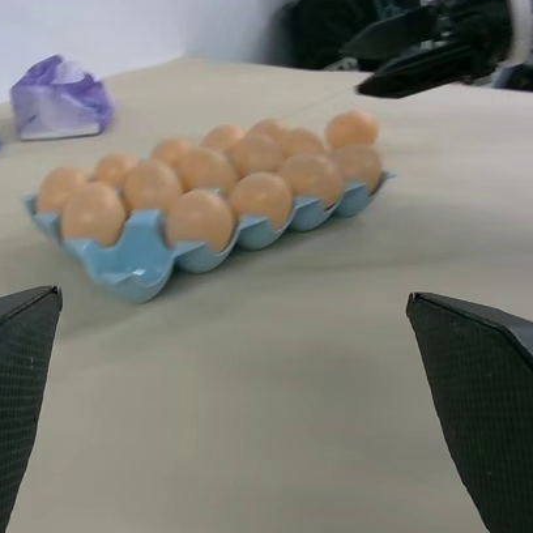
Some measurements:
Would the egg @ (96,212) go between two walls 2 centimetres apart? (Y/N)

N

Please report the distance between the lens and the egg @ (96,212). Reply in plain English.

In this image, the depth of the egg @ (96,212) is roughly 0.306 metres.

